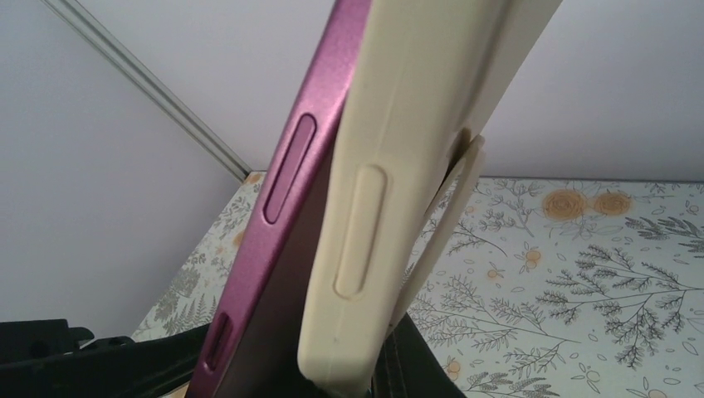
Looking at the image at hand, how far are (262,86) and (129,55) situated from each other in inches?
11.93

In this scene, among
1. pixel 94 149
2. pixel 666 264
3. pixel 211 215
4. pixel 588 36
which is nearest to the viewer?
pixel 588 36

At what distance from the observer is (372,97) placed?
44mm

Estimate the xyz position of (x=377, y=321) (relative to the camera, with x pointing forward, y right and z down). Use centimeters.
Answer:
(5.2, 0.3, 1.8)

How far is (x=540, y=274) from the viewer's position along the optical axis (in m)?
0.33

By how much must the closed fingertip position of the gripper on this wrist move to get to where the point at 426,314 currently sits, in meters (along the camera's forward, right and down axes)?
(0.271, 0.073, 0.082)

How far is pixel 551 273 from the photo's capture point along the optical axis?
328 millimetres

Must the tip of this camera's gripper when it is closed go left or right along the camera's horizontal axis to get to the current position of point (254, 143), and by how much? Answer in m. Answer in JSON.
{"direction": "left", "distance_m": 0.192}

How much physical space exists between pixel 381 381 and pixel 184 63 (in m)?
0.61

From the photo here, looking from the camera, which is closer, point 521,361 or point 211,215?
point 521,361

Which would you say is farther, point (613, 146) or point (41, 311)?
point (41, 311)

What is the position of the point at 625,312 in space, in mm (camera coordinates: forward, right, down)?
(281, 217, 88)

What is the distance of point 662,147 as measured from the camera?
305 millimetres

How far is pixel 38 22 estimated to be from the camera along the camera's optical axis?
1.786 feet

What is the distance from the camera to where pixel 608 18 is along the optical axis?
9.51 inches

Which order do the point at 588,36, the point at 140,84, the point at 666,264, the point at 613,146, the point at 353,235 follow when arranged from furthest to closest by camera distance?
the point at 140,84, the point at 613,146, the point at 666,264, the point at 588,36, the point at 353,235

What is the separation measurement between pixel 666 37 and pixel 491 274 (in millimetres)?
230

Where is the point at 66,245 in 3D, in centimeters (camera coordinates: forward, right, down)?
(58.3, -47.6, 7.1)

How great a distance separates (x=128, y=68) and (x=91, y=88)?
68 mm

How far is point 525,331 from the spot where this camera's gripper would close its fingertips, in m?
0.27

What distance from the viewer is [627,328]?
274 mm

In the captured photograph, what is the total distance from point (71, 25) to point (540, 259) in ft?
2.50

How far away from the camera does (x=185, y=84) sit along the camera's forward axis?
61.1 cm

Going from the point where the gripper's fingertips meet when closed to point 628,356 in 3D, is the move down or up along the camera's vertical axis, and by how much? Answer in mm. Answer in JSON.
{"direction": "down", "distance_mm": 81}

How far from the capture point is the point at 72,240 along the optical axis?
0.59 m

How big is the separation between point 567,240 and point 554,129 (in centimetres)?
10.7

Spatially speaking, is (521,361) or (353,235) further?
(521,361)
